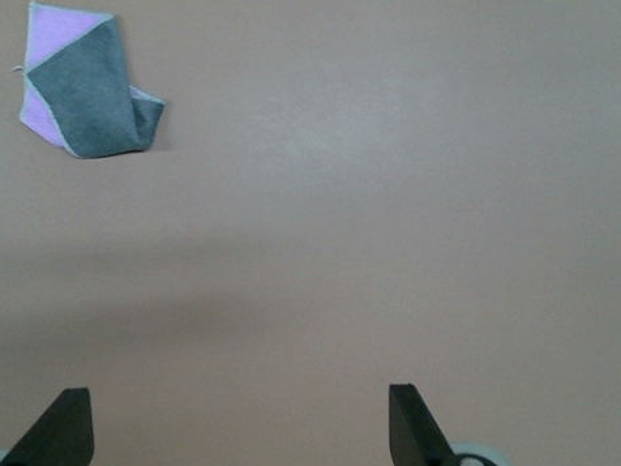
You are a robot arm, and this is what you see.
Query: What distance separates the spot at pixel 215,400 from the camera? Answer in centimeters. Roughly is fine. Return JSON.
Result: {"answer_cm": 64}
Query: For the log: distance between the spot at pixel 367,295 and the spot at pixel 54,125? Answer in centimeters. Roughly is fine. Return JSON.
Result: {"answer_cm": 44}
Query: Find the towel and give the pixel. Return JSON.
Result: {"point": [89, 93]}
